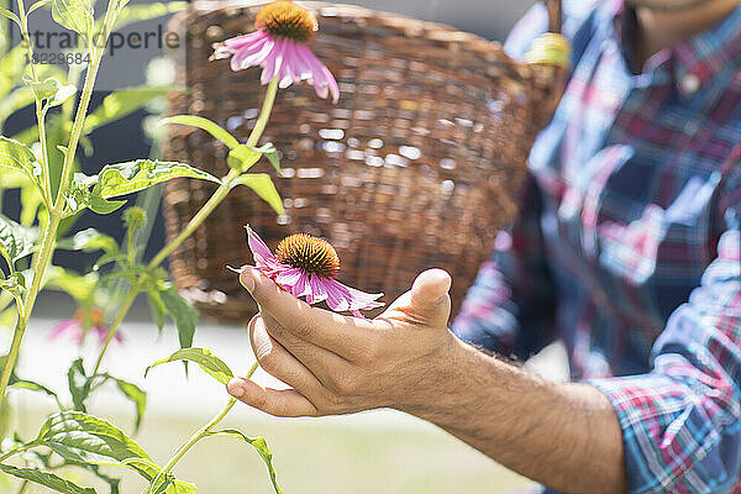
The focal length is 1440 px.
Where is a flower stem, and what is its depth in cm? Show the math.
Pixel: (201, 211)
Edges: (95, 369), (276, 78)
Span in the image = √((276 − 95)² + (369 − 78)²) = 343 px
Real span ≈ 25.3 cm
Depth = focal length × real span ÷ span in the image = 1440 × 25.3 ÷ 343 = 106.2 cm
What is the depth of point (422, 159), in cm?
126.0
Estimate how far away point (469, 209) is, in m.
1.307
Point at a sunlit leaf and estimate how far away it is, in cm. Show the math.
Pixel: (142, 177)
Edges: (96, 182), (215, 177)
Span in the image = √((215 − 96)² + (182 − 177)²) = 119 px
Real span ≈ 8.0 cm
Depth = focal length × real span ÷ span in the image = 1440 × 8.0 ÷ 119 = 96.8 cm
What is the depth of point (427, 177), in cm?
126.9
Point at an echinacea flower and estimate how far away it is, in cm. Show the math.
Pixel: (309, 272)
Edges: (247, 236), (380, 306)
Span in the image = √((380 − 247)² + (306 − 236)²) = 150 px
Real span ≈ 10.1 cm
Depth = focal length × real span ÷ span in the image = 1440 × 10.1 ÷ 150 = 97.0 cm
